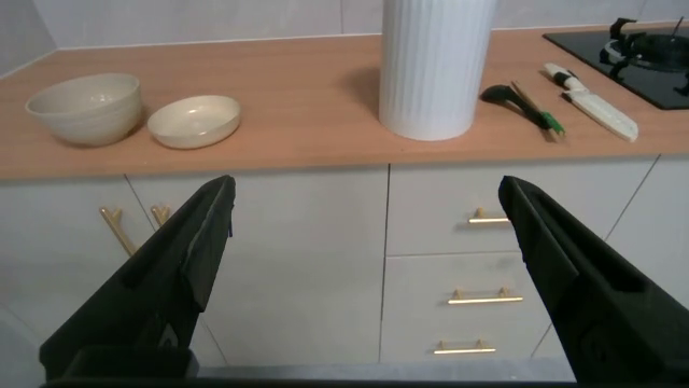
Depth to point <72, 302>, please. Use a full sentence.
Point <72, 302> sits 746 millimetres from the camera.
